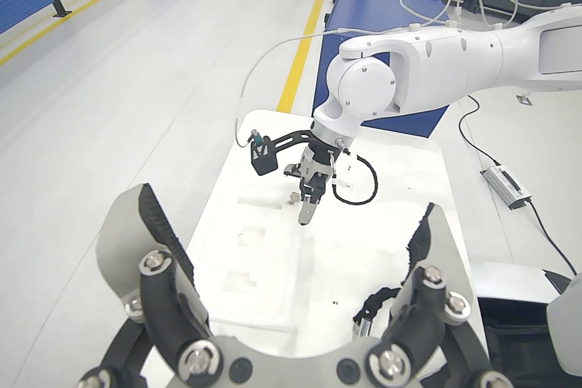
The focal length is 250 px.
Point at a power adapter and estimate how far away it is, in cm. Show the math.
Pixel: (506, 185)
Edges: (491, 166), (524, 206)
Size in pixels = sqrt((524 - 491)**2 + (206 - 166)**2) = 52 px
Physical size ~ 29.0 cm
Depth = focal length * physical size / size in pixels = 250 * 29.0 / 52 = 139.4 cm
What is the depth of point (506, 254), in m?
1.253
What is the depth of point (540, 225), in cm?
136.8
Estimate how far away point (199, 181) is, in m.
1.346
